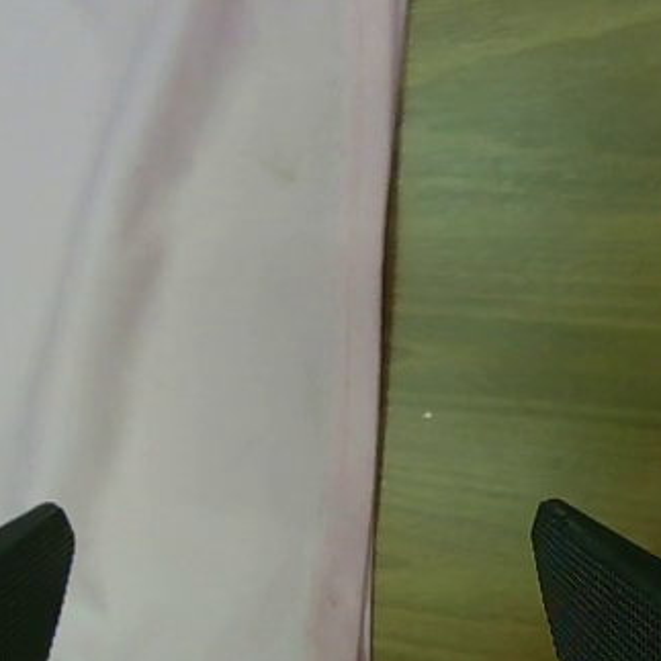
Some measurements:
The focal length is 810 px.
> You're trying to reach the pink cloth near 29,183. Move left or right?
left
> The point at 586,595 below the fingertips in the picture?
yes
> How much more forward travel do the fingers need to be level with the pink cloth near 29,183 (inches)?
7 inches
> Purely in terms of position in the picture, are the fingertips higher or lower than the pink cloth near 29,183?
lower
